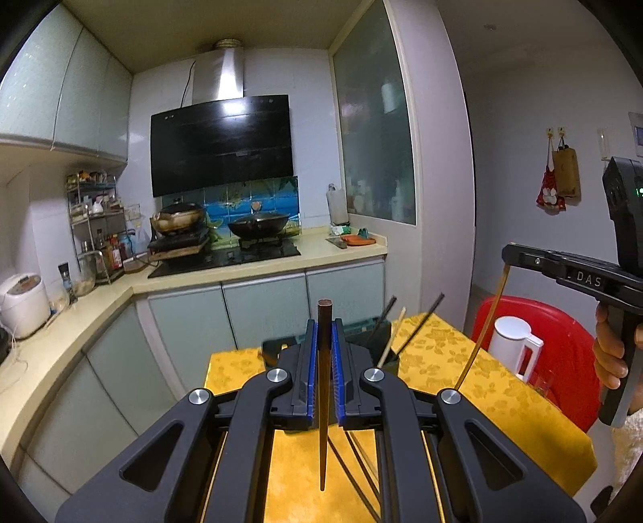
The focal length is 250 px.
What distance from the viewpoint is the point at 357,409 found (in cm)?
6.6

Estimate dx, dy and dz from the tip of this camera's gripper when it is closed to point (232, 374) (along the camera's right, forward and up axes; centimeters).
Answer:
(-20.8, 39.0, -21.8)

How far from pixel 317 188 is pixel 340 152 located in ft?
0.95

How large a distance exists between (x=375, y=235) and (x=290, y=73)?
122.8 cm

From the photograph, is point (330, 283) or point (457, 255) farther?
point (330, 283)

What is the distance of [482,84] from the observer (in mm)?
1384

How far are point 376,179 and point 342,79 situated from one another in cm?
76.2

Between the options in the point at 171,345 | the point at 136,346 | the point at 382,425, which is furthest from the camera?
the point at 171,345

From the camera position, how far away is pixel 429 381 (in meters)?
0.45

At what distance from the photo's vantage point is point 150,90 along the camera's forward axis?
102.7 centimetres

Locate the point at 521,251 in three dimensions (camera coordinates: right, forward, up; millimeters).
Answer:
(172, 161, 13)

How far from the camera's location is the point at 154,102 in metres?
1.07

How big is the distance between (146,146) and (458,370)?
186.5cm

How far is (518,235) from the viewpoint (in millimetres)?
1554

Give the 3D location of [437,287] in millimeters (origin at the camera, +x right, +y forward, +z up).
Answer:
(485, 947, -85)

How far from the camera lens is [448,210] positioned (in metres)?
0.86

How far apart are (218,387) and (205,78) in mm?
1599

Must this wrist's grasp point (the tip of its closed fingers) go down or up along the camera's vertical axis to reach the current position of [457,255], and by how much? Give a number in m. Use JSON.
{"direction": "up", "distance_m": 0.085}

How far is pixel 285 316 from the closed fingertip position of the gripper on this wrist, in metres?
0.99

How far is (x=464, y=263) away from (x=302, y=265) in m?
0.72

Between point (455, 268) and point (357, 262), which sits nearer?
point (455, 268)

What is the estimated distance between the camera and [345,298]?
1152mm

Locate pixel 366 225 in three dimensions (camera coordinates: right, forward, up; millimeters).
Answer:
(247, 1322, 229)

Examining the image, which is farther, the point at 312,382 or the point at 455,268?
the point at 455,268

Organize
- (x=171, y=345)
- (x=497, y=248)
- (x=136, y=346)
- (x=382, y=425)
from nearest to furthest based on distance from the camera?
(x=382, y=425), (x=136, y=346), (x=171, y=345), (x=497, y=248)

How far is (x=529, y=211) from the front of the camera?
139.8 cm

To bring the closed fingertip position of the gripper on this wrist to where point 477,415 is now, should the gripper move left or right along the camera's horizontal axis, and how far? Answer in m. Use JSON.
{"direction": "right", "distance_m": 0.047}
